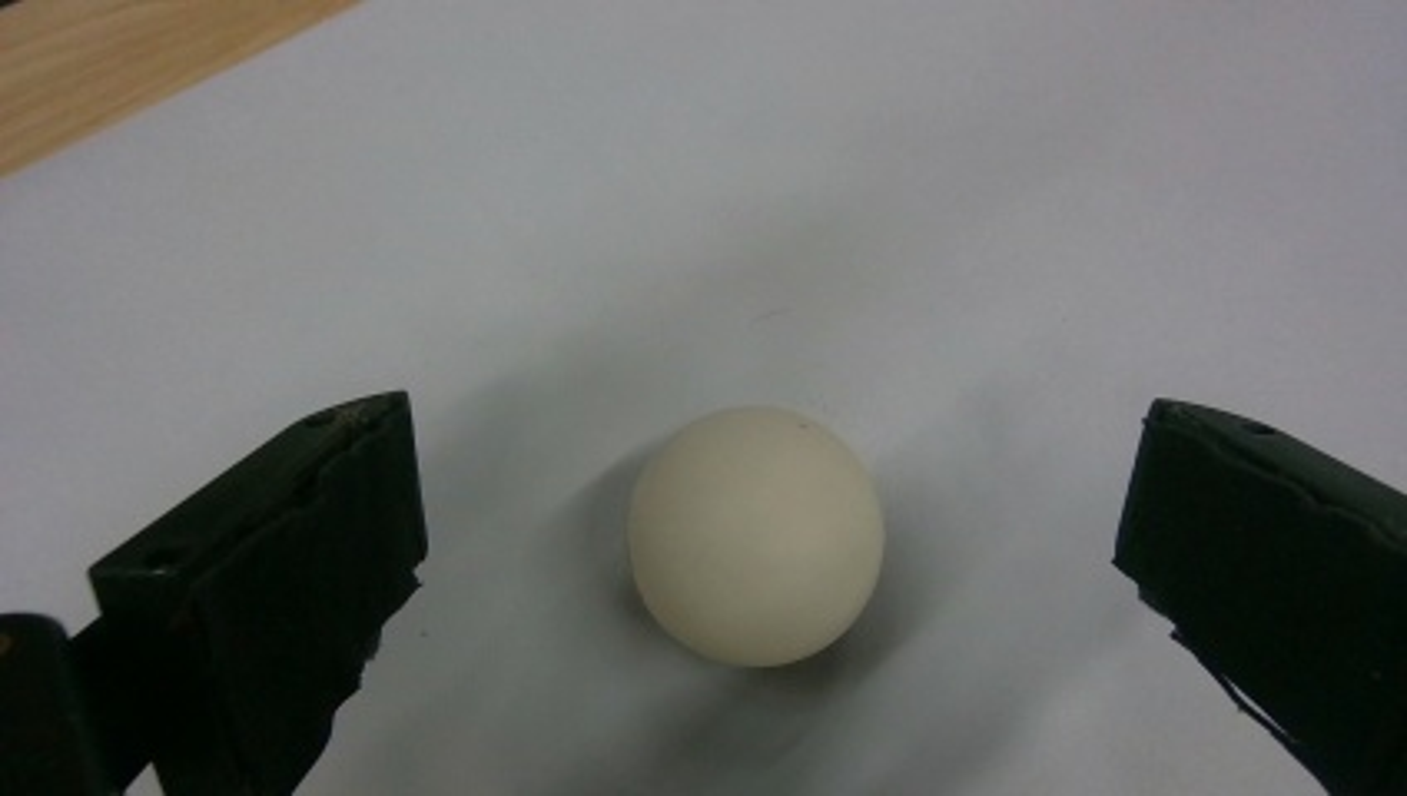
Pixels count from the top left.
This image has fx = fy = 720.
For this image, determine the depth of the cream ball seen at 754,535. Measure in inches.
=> The distance between the lens and the cream ball seen at 754,535 is 3.9 inches.
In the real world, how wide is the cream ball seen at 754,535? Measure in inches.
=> To fit around the cream ball seen at 754,535, the fingers should spread 1.5 inches.
